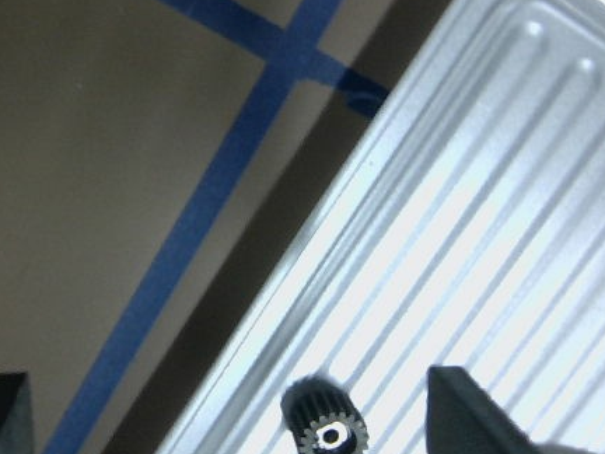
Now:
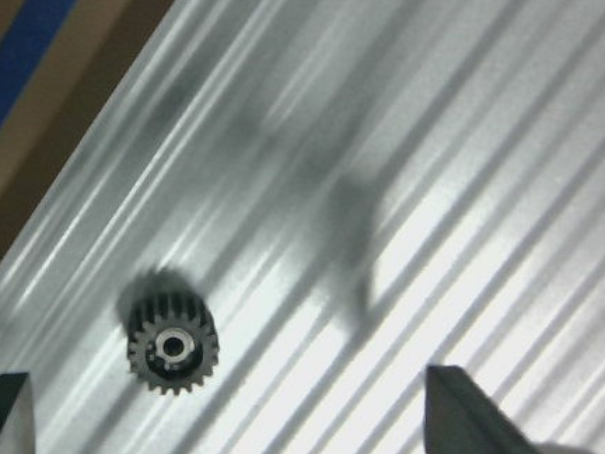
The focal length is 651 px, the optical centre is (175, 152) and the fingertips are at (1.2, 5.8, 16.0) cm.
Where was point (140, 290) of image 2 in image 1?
[299, 391]
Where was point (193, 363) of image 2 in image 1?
[348, 448]
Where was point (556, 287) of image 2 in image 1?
out of view
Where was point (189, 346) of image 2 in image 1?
[343, 434]
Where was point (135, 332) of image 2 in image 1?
[303, 429]
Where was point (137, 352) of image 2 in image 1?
[307, 445]
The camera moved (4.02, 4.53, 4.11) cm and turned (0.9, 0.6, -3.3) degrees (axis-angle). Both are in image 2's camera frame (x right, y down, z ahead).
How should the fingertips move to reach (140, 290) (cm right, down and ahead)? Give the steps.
Same point in image 1: (299, 391)
Lens distortion: small
With the camera's turn undone = (299, 391) rotated by (-0.9, -0.6, 3.3) degrees = (278, 409)
Disparity in x = 278 - 140 = 138 px
Pixels from centre = 278 - 175 = 103 px
Depth = (focal length * move right - pixels from centre * move ahead) / disparity = (651 * 4.02 - 103 * 4.11) / 138 = (2617.02 - 423.33) / 138 = 2193.69 / 138 = 15.9 cm
Right of the camera = (x - centre x) * depth / focal length = (140 - 175) * 15.9 / 651 = -0.9 cm
Down from the camera = (y - centre y) * depth / focal length = (290 - 152) * 15.9 / 651 = 3.4 cm
Offset = (right, down, depth) - fingertips = (-0.9, 3.4, 15.9) - (1.2, 5.8, 16.0) = (-2.1, -2.4, -0.1) cm
Between the fingers? no
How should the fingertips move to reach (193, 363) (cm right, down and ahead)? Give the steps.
Same point in image 1: (348, 448)
Lens distortion: small
With the camera's turn undone = (348, 448) rotated by (-0.9, -0.6, 3.3) degrees = (324, 469)
Disparity in x = 324 - 193 = 131 px
Pixels from centre = 324 - 175 = 149 px
Depth = (focal length * move right - pixels from centre * move ahead) / disparity = (651 * 4.02 - 149 * 4.11) / 131 = (2617.02 - 612.39) / 131 = 2004.63 / 131 = 15.3 cm
Right of the camera = (x - centre x) * depth / focal length = (193 - 175) * 15.3 / 651 = 0.4 cm
Down from the camera = (y - centre y) * depth / focal length = (363 - 152) * 15.3 / 651 = 5.0 cm
Offset = (right, down, depth) - fingertips = (0.4, 5.0, 15.3) - (1.2, 5.8, 16.0) = (-0.8, -0.8, -0.7) cm
Between the fingers? yes
